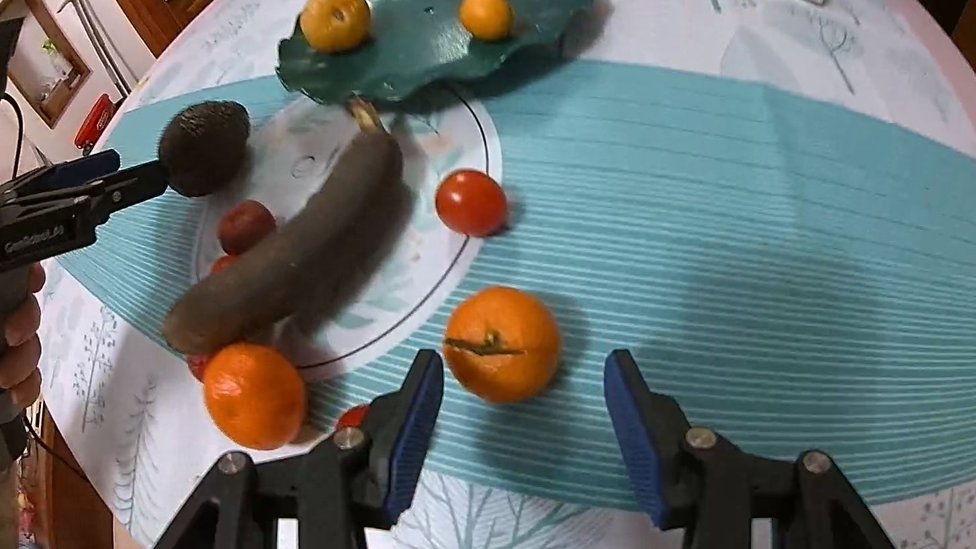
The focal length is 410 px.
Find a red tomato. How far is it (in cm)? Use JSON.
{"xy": [471, 200], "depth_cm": 16.2}
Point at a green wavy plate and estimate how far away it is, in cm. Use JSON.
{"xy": [418, 42], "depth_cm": 24.9}
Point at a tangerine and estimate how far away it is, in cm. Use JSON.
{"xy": [254, 392], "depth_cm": 12.0}
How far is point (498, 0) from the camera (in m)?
0.220
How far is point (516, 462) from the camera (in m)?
0.134
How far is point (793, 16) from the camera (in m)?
0.243
